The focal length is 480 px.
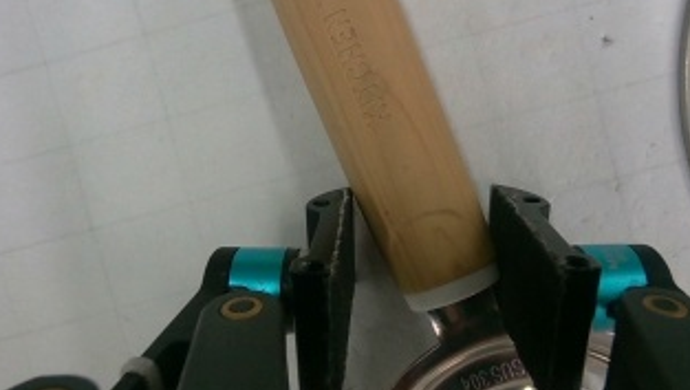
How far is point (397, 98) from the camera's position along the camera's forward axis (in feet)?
0.291

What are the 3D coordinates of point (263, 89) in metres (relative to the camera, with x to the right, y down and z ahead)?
(-0.018, -0.023, 0.108)

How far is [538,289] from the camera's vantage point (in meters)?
0.067

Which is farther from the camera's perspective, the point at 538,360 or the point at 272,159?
the point at 272,159

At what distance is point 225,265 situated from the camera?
73 millimetres

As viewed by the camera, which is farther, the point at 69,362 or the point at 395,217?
the point at 69,362

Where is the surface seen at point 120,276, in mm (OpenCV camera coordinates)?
(-51, 19, 111)

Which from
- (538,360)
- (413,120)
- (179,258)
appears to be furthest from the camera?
(179,258)

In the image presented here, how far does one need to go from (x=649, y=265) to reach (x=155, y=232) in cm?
9.7

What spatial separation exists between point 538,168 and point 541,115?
1.2cm

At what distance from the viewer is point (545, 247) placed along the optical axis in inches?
2.56

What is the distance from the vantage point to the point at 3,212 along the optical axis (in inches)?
4.43

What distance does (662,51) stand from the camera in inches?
3.98

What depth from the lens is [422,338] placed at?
0.349 feet

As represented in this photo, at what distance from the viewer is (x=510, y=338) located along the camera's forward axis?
86 millimetres

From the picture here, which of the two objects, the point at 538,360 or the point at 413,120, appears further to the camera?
the point at 413,120

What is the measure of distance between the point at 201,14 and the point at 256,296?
71 mm

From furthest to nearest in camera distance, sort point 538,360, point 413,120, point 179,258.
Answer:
point 179,258, point 413,120, point 538,360

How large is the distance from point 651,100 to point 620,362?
0.069 metres

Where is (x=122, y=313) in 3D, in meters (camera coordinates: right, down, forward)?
(-0.050, 0.027, 0.111)

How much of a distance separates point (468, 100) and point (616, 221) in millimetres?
42

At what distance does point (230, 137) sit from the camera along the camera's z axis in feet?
0.355

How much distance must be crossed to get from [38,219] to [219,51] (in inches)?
2.20
